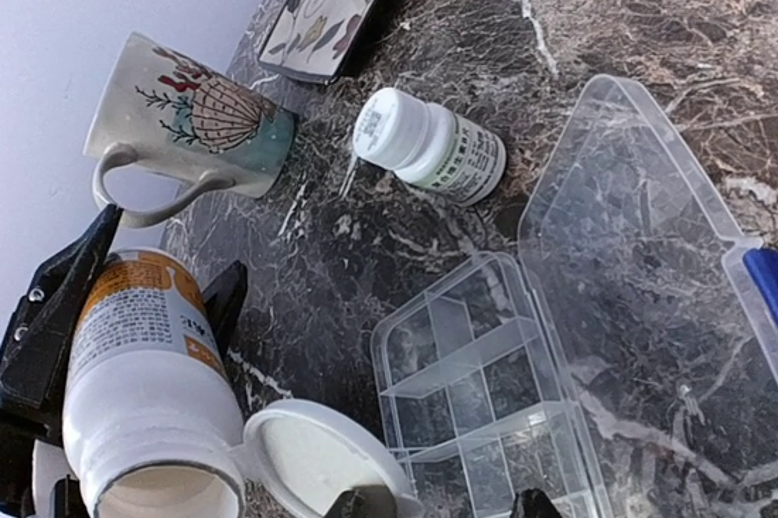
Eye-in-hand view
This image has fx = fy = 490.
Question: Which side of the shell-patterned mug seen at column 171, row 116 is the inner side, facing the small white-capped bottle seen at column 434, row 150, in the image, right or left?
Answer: right

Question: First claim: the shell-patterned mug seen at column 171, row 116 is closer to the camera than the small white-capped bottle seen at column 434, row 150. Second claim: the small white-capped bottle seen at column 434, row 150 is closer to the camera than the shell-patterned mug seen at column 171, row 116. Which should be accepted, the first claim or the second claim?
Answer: the second claim

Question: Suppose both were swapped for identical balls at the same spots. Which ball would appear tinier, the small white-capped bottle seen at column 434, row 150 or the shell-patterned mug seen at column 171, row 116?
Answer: the shell-patterned mug

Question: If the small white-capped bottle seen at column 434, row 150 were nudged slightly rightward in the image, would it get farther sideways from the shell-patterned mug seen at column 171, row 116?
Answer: yes

